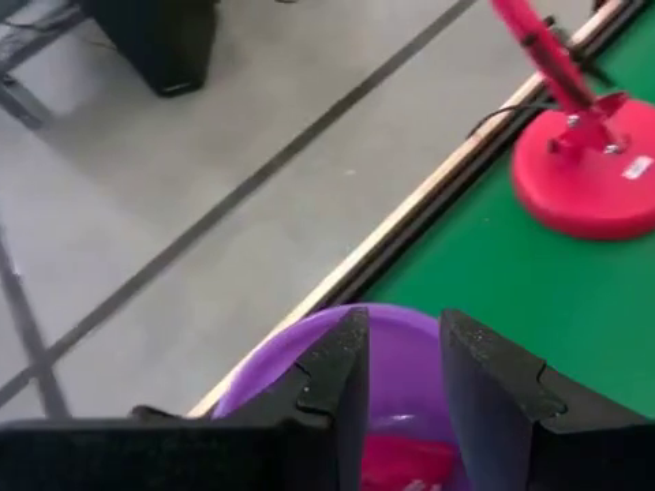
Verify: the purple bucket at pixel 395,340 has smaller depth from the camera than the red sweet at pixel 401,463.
yes
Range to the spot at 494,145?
approximately 0.43 m
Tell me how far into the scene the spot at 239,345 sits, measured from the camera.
approximately 1.40 m
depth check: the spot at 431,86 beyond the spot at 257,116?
no
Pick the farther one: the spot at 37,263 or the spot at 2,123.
the spot at 2,123
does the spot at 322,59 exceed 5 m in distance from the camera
no
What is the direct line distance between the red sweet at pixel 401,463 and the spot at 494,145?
approximately 0.30 m
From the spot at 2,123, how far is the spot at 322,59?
approximately 1.90 m
